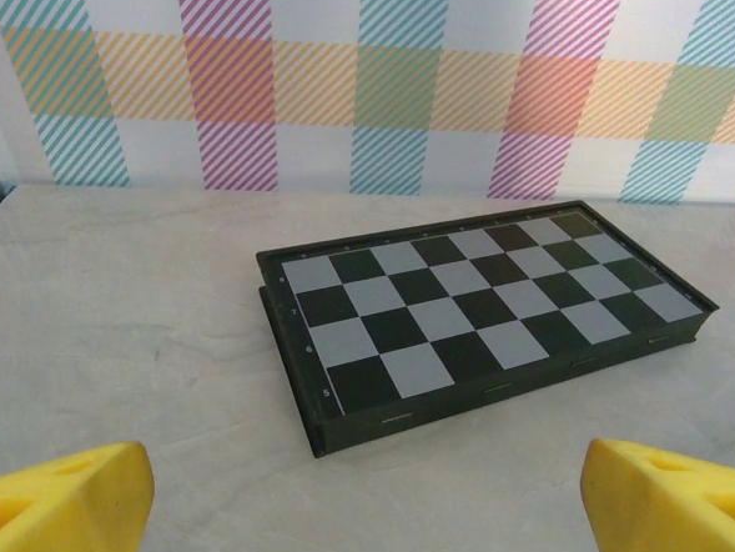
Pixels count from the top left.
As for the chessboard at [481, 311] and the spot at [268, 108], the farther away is the spot at [268, 108].
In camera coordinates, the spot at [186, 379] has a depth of thirty-seven centimetres.
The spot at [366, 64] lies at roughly fifty-two centimetres from the camera.
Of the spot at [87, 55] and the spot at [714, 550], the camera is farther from the spot at [87, 55].
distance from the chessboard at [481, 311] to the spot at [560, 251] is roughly thirteen centimetres
